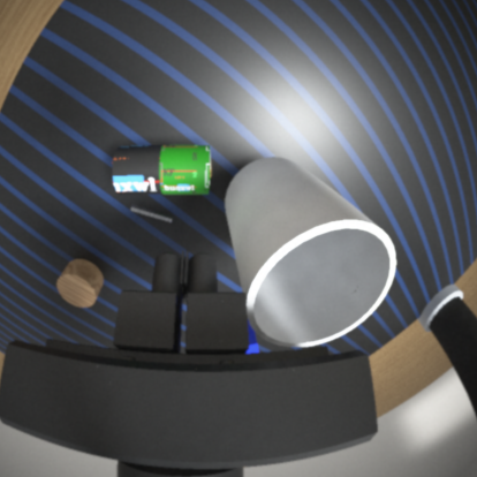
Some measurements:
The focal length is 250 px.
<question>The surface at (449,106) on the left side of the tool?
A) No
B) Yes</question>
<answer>A</answer>
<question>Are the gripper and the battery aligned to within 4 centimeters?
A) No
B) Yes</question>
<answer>B</answer>
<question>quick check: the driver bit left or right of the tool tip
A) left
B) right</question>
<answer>A</answer>
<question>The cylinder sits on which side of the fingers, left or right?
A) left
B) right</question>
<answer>A</answer>
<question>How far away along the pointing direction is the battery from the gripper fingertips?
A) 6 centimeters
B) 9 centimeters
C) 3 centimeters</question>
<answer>A</answer>
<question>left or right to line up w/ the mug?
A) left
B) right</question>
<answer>B</answer>
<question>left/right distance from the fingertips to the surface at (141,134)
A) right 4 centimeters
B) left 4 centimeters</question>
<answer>B</answer>
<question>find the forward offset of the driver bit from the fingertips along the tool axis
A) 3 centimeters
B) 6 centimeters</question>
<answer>B</answer>
